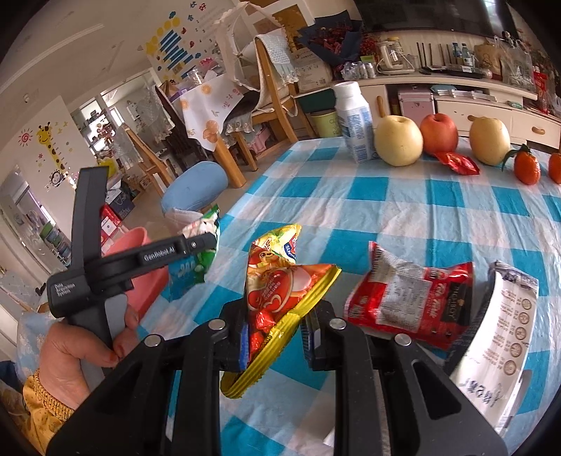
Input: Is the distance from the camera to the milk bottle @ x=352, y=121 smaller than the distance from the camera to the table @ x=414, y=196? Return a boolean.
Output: False
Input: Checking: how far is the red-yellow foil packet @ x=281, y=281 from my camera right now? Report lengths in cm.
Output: 10 cm
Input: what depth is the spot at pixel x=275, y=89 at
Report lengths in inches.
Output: 43 in
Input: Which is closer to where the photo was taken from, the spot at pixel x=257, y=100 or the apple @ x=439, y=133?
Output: The apple @ x=439, y=133
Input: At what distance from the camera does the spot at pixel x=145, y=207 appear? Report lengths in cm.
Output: 230 cm
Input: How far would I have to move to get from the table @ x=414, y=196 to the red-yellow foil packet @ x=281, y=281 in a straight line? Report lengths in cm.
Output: 23 cm
